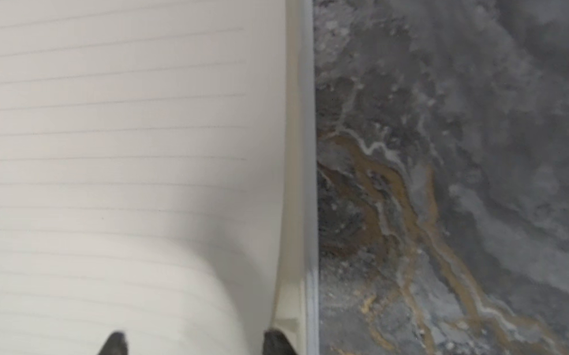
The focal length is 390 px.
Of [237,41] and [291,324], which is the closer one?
[237,41]

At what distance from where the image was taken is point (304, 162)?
0.117m

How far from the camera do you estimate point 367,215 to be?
0.122 metres

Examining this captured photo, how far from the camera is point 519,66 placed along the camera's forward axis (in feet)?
0.356

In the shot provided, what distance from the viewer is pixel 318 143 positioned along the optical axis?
0.115 metres

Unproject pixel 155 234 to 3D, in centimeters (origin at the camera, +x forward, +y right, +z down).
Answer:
(12.2, -4.2, 1.7)

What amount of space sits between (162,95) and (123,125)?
0.015 meters

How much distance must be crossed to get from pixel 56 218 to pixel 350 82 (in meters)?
0.101

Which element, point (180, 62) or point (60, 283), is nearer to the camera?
point (180, 62)

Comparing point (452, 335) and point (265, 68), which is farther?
point (452, 335)

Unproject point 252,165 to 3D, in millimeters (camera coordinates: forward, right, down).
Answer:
(117, -11, -4)

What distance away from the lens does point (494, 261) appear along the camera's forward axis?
124mm

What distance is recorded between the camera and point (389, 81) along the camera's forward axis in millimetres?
110

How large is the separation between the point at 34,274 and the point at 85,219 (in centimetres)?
3.1

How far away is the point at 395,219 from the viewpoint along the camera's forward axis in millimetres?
122

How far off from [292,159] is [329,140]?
11 millimetres

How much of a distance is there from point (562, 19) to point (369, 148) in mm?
51

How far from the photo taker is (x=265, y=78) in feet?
0.357

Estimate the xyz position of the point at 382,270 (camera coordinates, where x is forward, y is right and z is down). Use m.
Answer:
(0.127, 0.027, 0.025)

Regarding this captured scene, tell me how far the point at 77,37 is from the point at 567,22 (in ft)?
0.413

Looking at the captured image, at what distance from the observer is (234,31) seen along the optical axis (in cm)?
10.4
